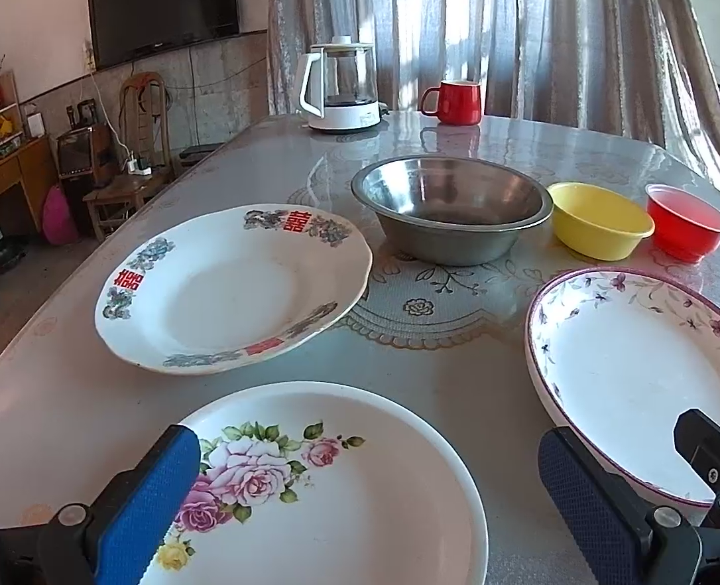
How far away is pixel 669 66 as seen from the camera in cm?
120.5

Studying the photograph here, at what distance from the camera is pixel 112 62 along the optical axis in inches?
70.57

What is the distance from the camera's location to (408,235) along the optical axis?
287 mm

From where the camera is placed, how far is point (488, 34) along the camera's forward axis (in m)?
1.513

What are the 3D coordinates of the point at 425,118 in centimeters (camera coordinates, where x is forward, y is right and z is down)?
(75.8, 13.1, -35.1)

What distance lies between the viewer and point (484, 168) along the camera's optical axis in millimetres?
366

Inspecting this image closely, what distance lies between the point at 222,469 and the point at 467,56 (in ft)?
6.305

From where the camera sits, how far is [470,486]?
0.136m

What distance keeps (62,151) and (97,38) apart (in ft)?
2.551

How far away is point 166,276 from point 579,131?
84.4 cm

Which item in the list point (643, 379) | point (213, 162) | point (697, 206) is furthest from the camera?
point (213, 162)

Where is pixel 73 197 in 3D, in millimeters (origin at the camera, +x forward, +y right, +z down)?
(2115, -1866, -635)

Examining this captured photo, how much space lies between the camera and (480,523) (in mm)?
127

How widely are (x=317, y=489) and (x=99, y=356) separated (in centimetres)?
19.2

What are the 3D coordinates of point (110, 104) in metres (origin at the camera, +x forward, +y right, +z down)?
(1.946, -1.524, -1.158)

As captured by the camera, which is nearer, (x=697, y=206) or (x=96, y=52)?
(x=697, y=206)

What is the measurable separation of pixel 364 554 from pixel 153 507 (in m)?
0.100

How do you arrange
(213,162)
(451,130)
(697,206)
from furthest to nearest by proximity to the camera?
(451,130) > (213,162) > (697,206)

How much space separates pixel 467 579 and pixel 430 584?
20mm

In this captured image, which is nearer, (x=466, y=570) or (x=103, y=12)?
(x=466, y=570)

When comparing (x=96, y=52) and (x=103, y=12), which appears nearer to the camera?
(x=103, y=12)

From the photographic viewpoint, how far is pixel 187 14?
164.0 cm

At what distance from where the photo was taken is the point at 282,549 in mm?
142
